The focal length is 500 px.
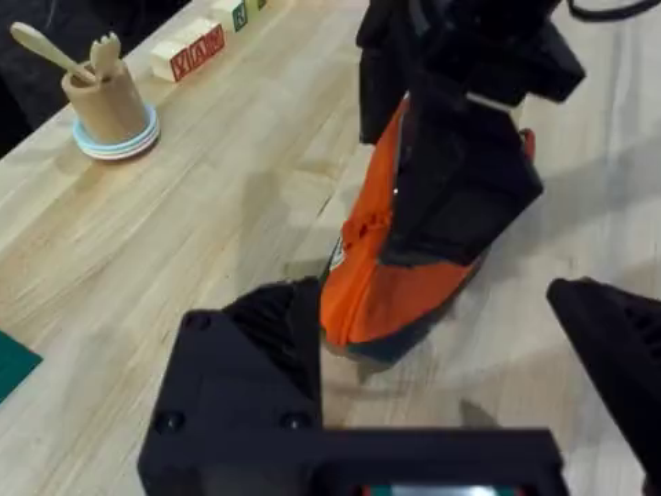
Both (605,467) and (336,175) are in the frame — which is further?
(336,175)

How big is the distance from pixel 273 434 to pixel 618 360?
9.5 centimetres

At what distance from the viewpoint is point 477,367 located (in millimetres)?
356

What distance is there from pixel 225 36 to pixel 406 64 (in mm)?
487

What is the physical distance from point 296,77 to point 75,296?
1.097 ft

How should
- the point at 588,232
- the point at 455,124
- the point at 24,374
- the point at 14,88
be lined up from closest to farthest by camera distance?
the point at 455,124 < the point at 24,374 < the point at 588,232 < the point at 14,88

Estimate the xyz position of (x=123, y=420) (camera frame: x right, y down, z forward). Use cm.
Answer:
(-13.8, 11.5, 33.0)

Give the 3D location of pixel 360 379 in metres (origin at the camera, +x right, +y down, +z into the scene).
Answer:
(0.021, 0.092, 0.349)

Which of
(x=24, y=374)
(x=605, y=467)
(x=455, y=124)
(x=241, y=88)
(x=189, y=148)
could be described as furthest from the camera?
(x=241, y=88)

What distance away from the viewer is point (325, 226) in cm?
43.4

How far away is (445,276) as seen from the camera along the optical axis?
13.73 inches

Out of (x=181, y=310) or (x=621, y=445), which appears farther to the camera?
(x=181, y=310)

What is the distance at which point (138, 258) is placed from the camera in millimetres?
413

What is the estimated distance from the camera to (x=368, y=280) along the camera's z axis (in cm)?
31.3

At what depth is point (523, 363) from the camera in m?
0.358

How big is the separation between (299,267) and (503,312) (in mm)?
162

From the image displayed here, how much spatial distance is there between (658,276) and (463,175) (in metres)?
0.315

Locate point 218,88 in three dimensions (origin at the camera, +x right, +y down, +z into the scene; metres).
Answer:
(-0.125, -0.176, 0.556)

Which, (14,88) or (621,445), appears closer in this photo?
(621,445)

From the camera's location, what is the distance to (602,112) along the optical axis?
532mm

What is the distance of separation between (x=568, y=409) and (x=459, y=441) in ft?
0.949

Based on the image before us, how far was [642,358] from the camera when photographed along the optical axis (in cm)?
12.8

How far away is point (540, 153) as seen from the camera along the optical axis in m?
0.493
